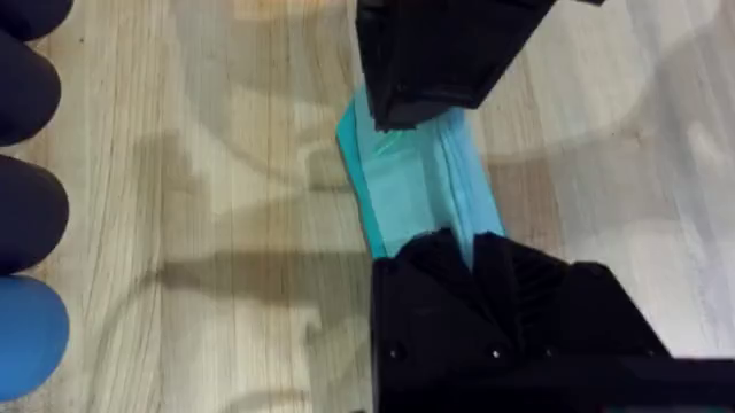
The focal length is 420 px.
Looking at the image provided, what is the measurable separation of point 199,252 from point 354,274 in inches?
4.05

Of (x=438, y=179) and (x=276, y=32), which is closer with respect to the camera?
(x=438, y=179)

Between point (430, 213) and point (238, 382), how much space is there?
0.521ft

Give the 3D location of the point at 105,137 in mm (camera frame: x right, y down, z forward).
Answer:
(-177, -50, 286)

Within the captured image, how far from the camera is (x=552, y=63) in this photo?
12.78 inches

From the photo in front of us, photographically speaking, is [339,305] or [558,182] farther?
[558,182]

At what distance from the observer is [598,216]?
0.300 metres

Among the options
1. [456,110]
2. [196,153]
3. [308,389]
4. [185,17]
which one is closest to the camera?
[456,110]

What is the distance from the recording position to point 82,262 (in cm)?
26.8

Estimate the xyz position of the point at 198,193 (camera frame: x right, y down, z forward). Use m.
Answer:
(-0.112, -0.012, 0.283)

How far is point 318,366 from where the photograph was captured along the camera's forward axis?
0.265m

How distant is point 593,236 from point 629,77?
0.135 meters

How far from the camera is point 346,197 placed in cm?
28.9

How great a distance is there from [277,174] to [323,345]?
11.8 centimetres

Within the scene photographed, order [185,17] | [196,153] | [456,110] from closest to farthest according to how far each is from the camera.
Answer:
1. [456,110]
2. [196,153]
3. [185,17]

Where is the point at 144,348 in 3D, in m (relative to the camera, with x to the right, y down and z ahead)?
(-0.137, 0.085, 0.259)

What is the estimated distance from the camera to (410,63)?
14.3cm

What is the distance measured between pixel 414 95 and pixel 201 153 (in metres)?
0.189

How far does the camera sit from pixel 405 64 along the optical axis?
14.5cm

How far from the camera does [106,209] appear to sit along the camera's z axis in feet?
0.905

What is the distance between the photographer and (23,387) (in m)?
0.240

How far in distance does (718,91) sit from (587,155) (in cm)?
12.8
